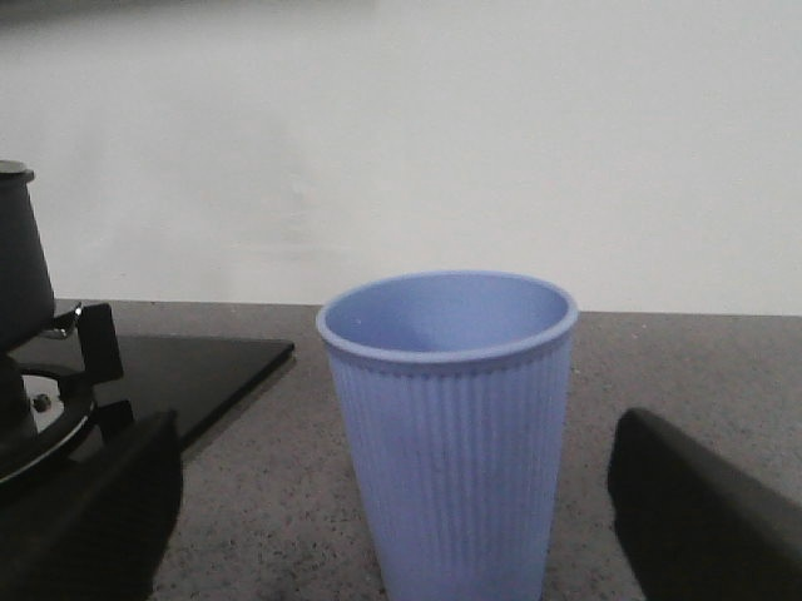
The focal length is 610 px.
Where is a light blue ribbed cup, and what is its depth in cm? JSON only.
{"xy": [449, 413], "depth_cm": 16.7}
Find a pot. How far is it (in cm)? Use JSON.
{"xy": [19, 257], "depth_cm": 32.4}
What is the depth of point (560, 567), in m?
0.23
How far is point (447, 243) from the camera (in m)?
0.51
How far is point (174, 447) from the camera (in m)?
0.10
